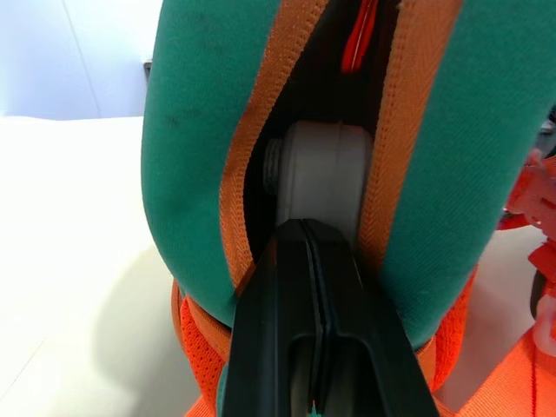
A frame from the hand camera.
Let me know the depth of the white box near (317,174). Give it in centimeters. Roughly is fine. 8 centimeters
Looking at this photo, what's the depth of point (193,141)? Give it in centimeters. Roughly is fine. 7 centimeters
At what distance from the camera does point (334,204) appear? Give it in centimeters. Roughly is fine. 8 centimeters
